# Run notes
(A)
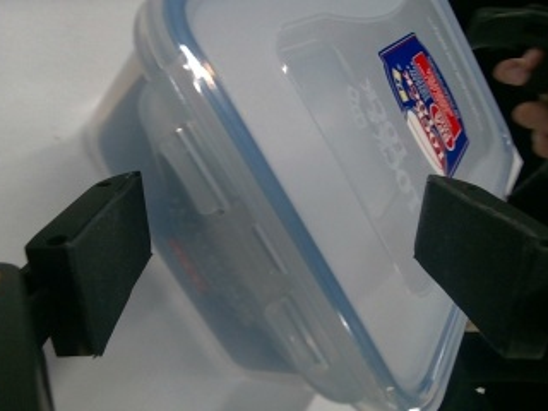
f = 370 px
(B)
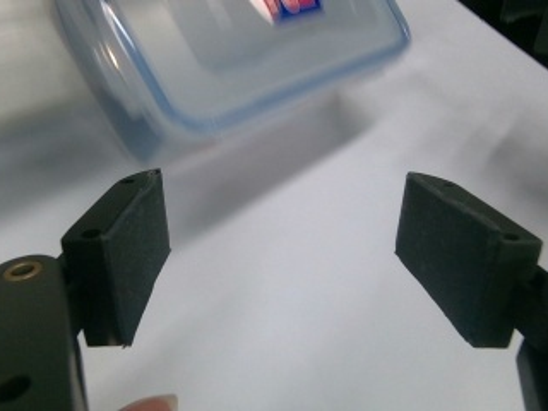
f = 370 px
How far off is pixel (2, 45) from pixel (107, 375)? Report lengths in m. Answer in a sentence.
That's roughly 0.188 meters.

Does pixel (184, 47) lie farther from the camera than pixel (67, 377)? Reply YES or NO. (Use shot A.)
NO.

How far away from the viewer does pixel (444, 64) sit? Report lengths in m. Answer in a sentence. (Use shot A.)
That's 0.162 meters.

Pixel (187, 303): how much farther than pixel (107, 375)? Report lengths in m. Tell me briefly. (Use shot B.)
Around 0.027 meters, I think.

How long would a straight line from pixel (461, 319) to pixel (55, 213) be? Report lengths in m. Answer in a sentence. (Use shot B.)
It's about 0.169 meters.

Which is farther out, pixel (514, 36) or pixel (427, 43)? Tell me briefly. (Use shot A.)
Pixel (514, 36).

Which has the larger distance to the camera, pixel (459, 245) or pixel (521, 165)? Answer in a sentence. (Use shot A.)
The more distant is pixel (521, 165).

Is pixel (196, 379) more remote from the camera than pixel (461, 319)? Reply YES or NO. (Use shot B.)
YES.

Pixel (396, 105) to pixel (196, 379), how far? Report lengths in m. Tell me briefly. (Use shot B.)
Approximately 0.265 meters.

